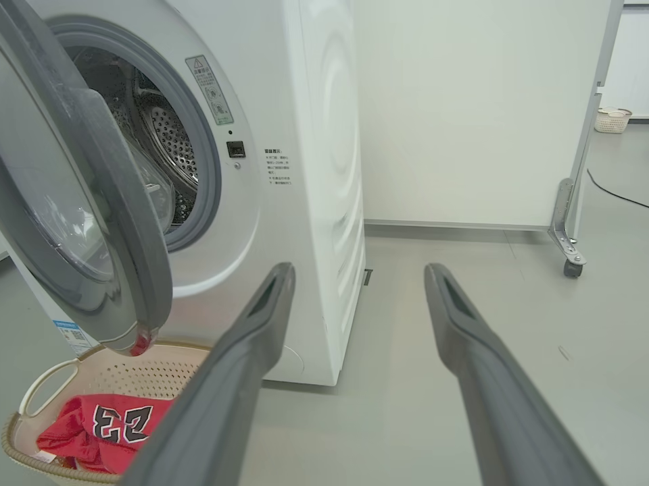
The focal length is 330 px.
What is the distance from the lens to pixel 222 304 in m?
0.534

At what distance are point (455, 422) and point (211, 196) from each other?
524 millimetres

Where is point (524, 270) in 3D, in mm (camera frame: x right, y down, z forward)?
(553, 74, 880)

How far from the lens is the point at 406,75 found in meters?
0.830

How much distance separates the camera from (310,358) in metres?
0.555

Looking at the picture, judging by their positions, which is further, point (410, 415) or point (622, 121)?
point (622, 121)

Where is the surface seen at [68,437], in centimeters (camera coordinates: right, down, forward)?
(-38.3, 29.2, 48.6)

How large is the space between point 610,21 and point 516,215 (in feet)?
1.555

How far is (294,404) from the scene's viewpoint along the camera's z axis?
0.590 m

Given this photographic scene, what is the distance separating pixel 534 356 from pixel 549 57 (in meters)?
0.662

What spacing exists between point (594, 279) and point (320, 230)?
2.602 ft

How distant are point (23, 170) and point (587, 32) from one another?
1082mm

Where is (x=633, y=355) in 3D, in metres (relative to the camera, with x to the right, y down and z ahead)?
(0.606, 0.220, 0.584)

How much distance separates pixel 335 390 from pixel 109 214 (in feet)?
1.594

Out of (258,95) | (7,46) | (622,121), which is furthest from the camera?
(622,121)

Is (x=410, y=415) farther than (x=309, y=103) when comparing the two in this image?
Yes

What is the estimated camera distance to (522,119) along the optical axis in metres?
0.811

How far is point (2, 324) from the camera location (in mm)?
908

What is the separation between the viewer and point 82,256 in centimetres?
52.6

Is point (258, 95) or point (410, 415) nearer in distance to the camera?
point (258, 95)

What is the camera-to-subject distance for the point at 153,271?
309mm

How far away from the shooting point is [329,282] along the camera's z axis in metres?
0.514

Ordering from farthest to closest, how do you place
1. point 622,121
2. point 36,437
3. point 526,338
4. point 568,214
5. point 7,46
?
point 622,121 → point 568,214 → point 526,338 → point 36,437 → point 7,46
